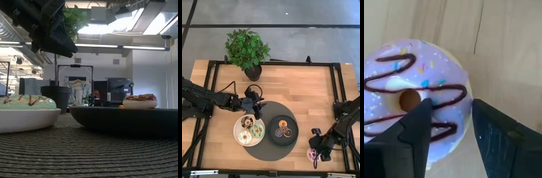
> teleop check: sideways distance from claw to the purple donut at (409, 96) (millimeters)?
Around 29 mm left.
> how far ahead along the gripper direction is the purple donut at (409, 96)
Report lengths in millimeters.
About 13 mm, forward only.
> In the camera on the hand, the purple donut at (409, 96) is how much up or down from the gripper center line (millimeters)?
That's 3 mm up, gripper frame.
